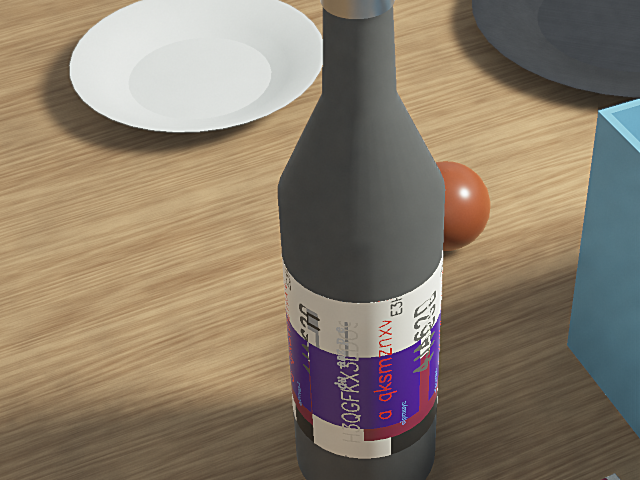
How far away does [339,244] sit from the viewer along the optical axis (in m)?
0.559

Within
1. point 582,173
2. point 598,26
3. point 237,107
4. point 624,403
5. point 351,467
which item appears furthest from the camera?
point 598,26

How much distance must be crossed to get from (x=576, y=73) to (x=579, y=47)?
0.048 meters

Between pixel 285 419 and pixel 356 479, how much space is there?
0.075 m

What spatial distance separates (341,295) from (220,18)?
49.5 centimetres

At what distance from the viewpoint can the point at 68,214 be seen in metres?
0.867

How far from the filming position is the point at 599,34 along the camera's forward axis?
1.001m

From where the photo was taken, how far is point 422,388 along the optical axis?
63.7cm

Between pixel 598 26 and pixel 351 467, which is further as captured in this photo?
pixel 598 26

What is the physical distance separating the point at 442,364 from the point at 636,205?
0.168 m

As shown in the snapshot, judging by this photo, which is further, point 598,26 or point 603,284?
point 598,26

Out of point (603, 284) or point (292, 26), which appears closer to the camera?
point (603, 284)

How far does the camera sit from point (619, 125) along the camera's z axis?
0.639 m

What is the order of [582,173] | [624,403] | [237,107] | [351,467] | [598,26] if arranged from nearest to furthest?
[351,467]
[624,403]
[582,173]
[237,107]
[598,26]

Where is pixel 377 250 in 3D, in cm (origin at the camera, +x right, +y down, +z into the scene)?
(2.5, 0.5, 56.0)

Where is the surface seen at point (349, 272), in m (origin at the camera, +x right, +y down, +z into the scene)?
(0.013, 0.014, 0.569)

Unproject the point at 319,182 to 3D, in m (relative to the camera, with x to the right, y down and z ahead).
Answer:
(0.000, -0.025, 0.554)

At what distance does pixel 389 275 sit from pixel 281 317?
0.225m

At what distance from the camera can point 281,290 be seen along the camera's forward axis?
805mm

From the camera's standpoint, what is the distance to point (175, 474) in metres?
0.700

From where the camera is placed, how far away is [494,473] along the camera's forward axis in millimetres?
693

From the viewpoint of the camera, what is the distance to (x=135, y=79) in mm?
977

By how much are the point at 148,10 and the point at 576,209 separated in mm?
384
